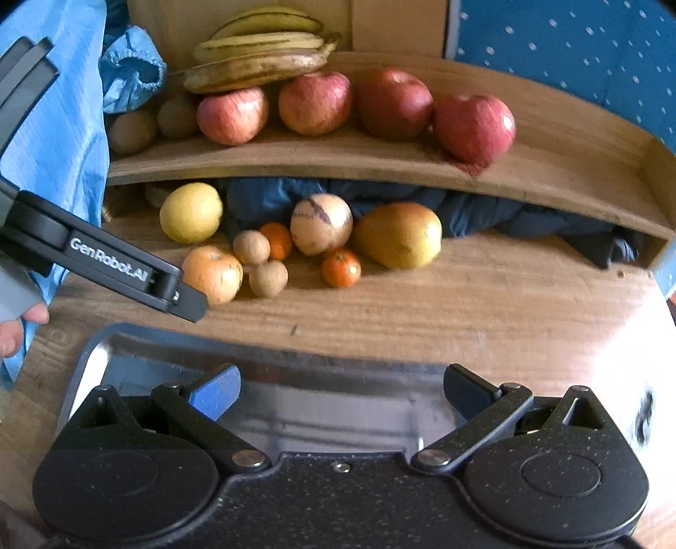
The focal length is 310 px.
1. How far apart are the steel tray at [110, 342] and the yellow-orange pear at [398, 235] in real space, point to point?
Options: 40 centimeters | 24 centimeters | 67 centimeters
24 centimeters
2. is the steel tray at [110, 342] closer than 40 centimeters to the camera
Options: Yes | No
Yes
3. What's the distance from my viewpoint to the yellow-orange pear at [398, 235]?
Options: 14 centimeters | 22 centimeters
22 centimeters
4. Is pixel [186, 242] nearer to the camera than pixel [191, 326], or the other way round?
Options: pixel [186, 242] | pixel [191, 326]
pixel [191, 326]
